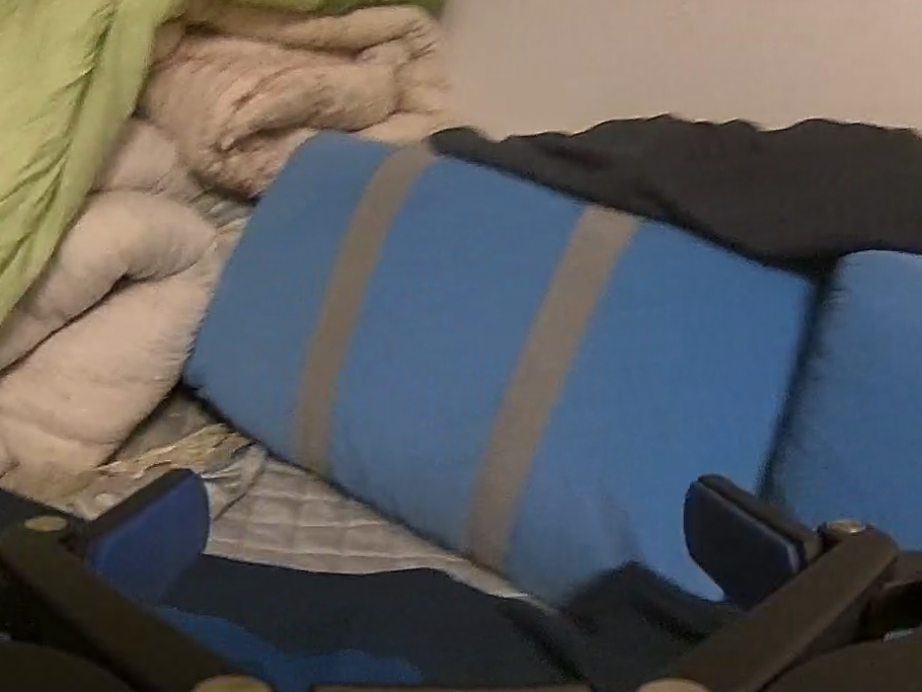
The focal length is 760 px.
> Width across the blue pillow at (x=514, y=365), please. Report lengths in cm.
Looks like 31.2 cm.
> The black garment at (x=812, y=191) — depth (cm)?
Looks like 54.3 cm.
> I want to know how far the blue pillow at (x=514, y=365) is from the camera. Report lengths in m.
About 0.592 m from the camera.
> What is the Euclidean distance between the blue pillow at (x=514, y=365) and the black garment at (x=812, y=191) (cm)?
Estimated: 27.7 cm.
